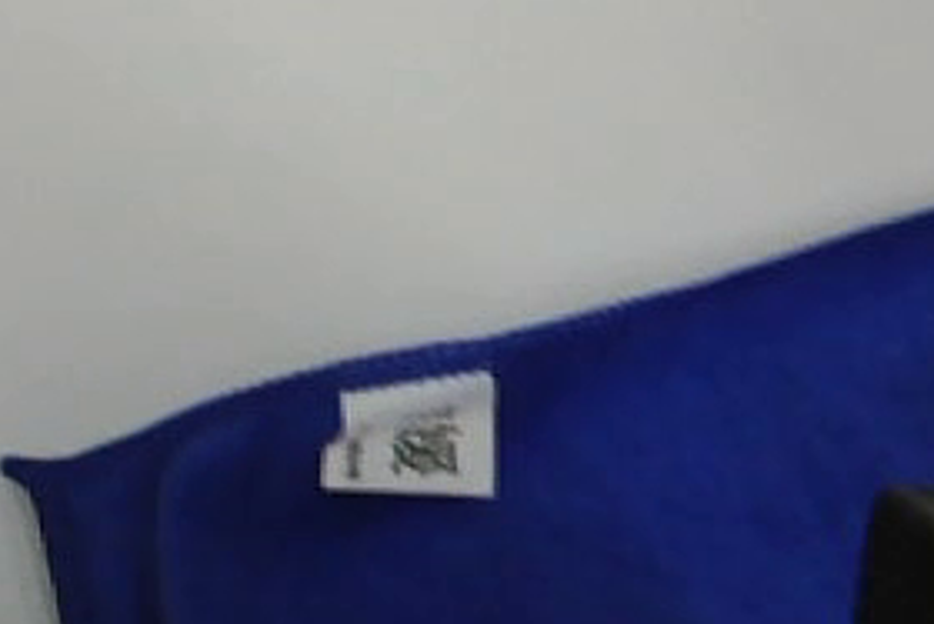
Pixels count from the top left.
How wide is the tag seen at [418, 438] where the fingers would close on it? 2.5 cm
